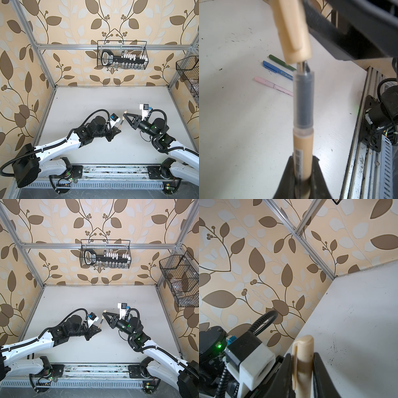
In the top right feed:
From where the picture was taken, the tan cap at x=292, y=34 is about 0.046 m away.
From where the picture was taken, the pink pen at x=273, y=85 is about 0.333 m away.
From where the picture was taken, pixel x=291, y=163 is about 0.080 m away.
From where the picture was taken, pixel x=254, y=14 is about 0.497 m away.
